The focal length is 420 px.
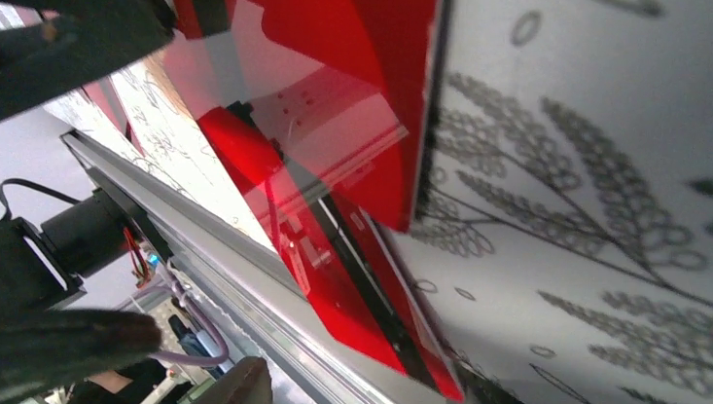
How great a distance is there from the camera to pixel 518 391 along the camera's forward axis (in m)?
0.066

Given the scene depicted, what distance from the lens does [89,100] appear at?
9.12 inches

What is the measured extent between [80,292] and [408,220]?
0.398 m

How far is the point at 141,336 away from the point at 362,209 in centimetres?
3.7

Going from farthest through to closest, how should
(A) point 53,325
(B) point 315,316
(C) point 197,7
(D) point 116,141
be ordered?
(D) point 116,141 > (B) point 315,316 > (C) point 197,7 > (A) point 53,325

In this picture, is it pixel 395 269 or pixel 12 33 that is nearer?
pixel 395 269

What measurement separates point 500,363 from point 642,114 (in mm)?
47

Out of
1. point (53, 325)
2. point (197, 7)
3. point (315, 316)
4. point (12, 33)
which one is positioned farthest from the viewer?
point (315, 316)

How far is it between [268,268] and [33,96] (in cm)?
8.8

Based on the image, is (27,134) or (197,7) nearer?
(197,7)

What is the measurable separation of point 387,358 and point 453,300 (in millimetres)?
37

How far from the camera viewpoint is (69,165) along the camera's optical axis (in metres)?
0.631

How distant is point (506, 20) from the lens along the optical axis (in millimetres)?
33

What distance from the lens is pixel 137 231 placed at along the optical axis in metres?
0.378

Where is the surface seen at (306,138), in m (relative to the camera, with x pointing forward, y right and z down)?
(0.068, -0.008, -0.010)

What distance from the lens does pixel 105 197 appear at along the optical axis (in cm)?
38.5

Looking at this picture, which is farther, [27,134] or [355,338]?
[27,134]

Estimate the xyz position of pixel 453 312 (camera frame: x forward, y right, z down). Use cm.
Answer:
(6.6, 1.6, 1.8)

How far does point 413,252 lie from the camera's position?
0.064 meters

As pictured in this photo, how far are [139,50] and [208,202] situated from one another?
0.078 meters

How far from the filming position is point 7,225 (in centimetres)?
33.4

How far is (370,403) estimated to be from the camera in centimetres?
12.1

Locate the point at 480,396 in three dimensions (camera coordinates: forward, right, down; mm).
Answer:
(70, 21, 34)
